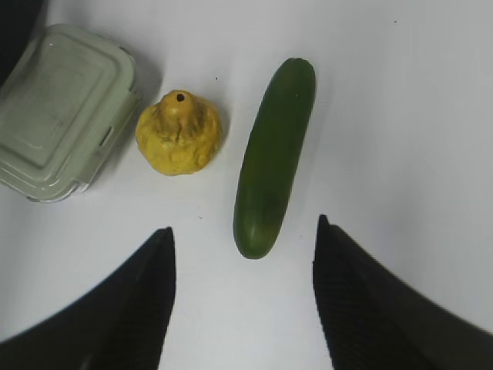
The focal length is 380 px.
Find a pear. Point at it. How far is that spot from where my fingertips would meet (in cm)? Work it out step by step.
Where the fingertips would meet: pixel (244, 250), depth ≈ 12.1 cm
Pear: pixel (179, 133), depth ≈ 29.0 cm
Ahead = object depth - fingertip depth = 29.0 - 12.1 = 16.9 cm
Right of the fingertips ≈ -5.2 cm
Down from the fingertips ≈ -5.4 cm
Total distance = √(ahead² + right² + down²) = √(16.9² + (-5.2)² + (-5.4)²) = 18.5 cm
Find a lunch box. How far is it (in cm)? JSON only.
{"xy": [62, 108], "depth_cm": 30.7}
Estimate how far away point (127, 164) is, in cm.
35.8
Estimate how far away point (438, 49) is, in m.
0.350
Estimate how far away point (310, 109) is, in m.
0.329
